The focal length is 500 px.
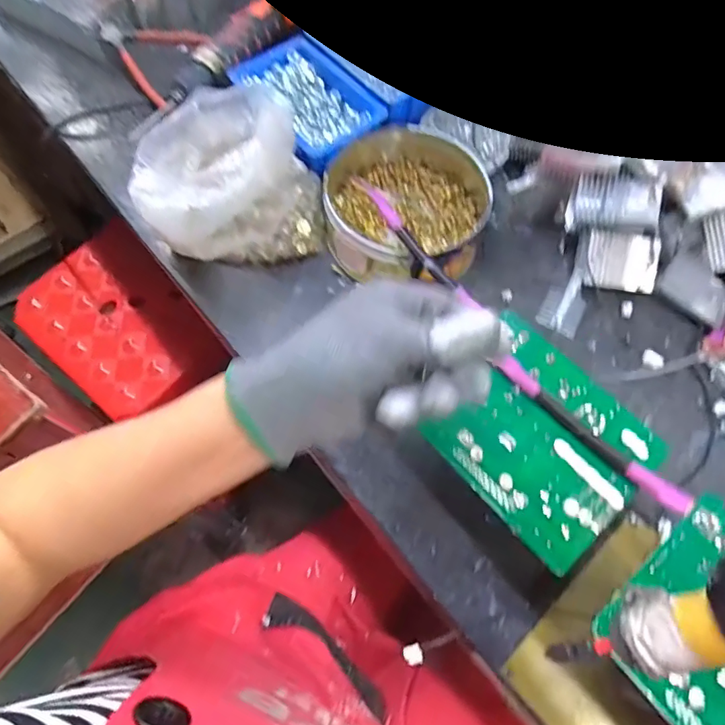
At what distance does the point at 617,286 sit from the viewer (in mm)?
458

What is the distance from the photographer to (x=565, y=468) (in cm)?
33.9

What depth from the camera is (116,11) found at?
579 millimetres

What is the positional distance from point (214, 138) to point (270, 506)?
808 millimetres

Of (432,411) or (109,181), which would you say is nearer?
(432,411)

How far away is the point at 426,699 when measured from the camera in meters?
0.478

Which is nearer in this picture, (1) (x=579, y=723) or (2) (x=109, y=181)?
(1) (x=579, y=723)

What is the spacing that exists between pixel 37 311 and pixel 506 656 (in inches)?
31.19

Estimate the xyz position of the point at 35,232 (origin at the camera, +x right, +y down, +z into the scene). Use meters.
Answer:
(-0.836, -0.332, 1.284)

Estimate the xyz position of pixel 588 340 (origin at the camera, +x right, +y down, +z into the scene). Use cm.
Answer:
(20.7, -2.0, 46.0)

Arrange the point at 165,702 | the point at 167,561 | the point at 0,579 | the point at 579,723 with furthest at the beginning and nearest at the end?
the point at 167,561 > the point at 579,723 > the point at 0,579 > the point at 165,702

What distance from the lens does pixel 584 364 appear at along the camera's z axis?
452 millimetres

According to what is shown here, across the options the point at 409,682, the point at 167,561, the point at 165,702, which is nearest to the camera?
the point at 165,702

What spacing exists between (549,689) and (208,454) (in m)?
0.285

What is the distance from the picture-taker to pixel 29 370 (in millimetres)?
877

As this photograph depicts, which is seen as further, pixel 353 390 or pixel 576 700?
pixel 576 700

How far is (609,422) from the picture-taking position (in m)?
0.354

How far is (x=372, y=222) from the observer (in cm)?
49.4

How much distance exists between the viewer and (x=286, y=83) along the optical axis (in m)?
0.536

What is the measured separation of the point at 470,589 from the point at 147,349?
1.916 feet

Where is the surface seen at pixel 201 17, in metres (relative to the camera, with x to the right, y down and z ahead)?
(-0.207, -0.443, 0.646)

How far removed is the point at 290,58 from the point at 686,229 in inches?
16.97

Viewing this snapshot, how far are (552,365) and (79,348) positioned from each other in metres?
0.660
